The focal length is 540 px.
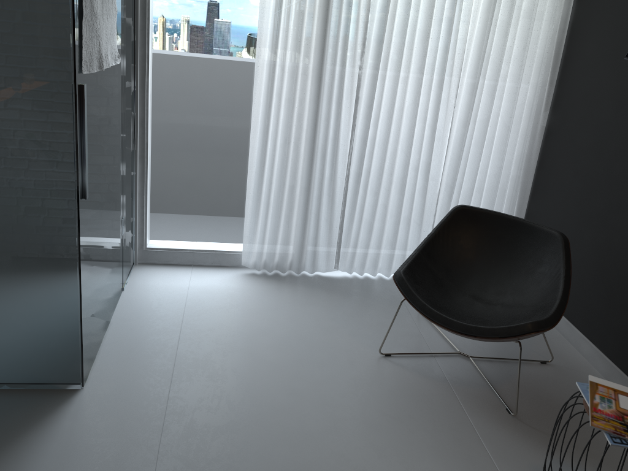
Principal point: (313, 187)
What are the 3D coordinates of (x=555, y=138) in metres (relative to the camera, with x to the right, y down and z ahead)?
(1.48, -0.30, 3.32)

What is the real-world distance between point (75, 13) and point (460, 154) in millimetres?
2326

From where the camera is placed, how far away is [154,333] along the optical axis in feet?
8.94

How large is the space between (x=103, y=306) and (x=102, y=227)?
1.34ft

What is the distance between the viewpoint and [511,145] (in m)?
3.44

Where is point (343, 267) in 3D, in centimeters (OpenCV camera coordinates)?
(19, 53, 355)

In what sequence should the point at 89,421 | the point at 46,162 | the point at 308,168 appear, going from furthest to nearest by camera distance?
the point at 308,168, the point at 89,421, the point at 46,162

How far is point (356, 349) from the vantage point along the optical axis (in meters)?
2.77

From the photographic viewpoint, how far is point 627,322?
104 inches

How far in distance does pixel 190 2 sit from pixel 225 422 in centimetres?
219

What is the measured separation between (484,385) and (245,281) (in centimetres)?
150

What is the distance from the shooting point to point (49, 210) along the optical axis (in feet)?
6.69

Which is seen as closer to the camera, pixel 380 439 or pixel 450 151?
pixel 380 439

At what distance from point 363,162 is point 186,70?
1.20 metres

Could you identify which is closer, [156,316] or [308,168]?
[156,316]

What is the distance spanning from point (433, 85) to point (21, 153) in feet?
7.45

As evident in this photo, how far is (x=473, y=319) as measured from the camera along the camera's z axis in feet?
8.63

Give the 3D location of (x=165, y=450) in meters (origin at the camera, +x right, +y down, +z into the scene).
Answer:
(-0.55, 0.98, 2.02)

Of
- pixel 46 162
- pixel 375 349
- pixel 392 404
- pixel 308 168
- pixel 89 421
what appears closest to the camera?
pixel 46 162

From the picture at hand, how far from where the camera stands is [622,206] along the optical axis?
2.72 m

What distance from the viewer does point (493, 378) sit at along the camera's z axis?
2.65 m

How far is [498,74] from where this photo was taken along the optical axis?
323 centimetres

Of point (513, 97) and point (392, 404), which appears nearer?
point (392, 404)
